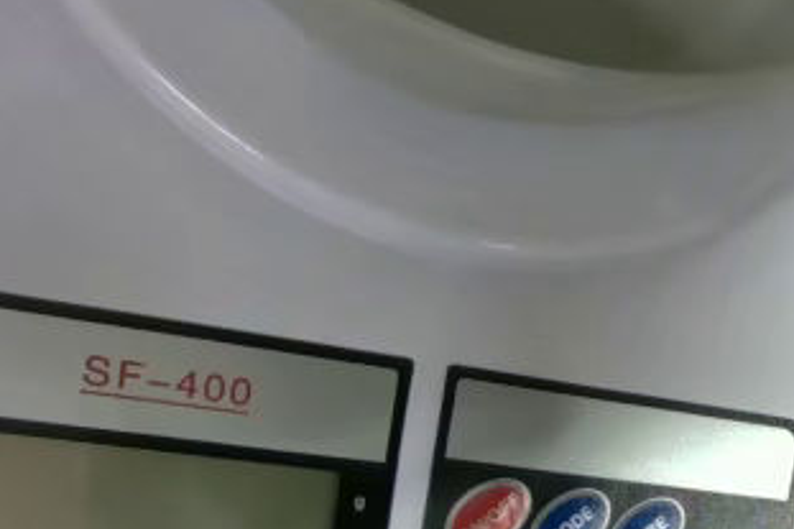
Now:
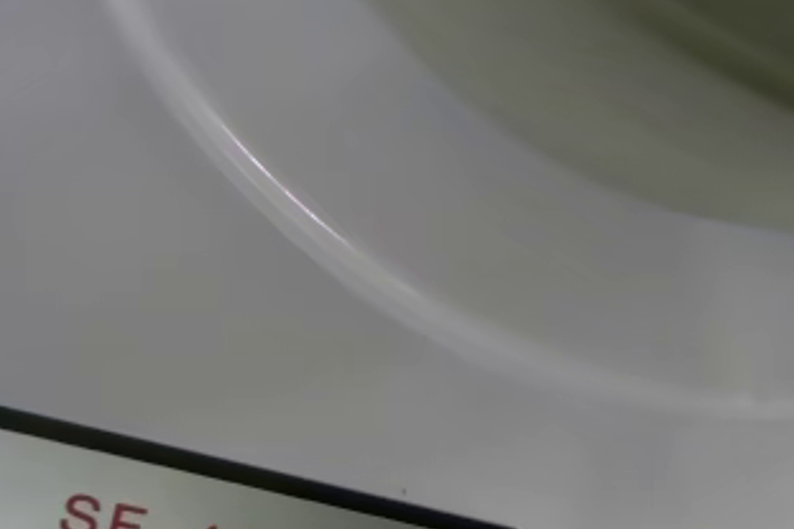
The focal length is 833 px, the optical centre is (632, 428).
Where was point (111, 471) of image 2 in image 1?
[114, 337]
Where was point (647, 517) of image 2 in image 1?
[504, 343]
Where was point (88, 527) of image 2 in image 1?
[103, 378]
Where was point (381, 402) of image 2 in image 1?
[301, 274]
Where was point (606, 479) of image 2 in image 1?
[471, 317]
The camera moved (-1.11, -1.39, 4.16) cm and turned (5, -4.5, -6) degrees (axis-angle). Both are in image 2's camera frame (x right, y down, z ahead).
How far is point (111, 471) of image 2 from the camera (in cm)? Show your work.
Same point in image 1: (114, 337)
Lens distortion: small
Corrected for the turn = (114, 337) rotated by (-5, 4.5, 6) degrees = (212, 365)
Disparity in y = 365 − 471 = -106 px
Pixels from centre = 365 − 428 = -63 px
Depth = (focal length × move down − pixels from centre × move ahead) ÷ disparity = (833 × (-1.39) − (-63) × 4.16) ÷ (-106) = (-1157.87 − (-262.08)) ÷ (-106) = -895.79 ÷ (-106) = 8.5 cm
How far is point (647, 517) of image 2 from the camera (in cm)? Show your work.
Same point in image 1: (504, 343)
Lens distortion: small
Corrected for the turn = (504, 343) rotated by (-5, 4.5, 6) degrees = (576, 407)
Disparity in y = 407 − 517 = -110 px
Pixels from centre = 407 − 428 = -21 px
Depth = (focal length × move down − pixels from centre × move ahead) ÷ disparity = (833 × (-1.39) − (-21) × 4.16) ÷ (-110) = (-1157.87 − (-87.36)) ÷ (-110) = -1070.51 ÷ (-110) = 9.7 cm
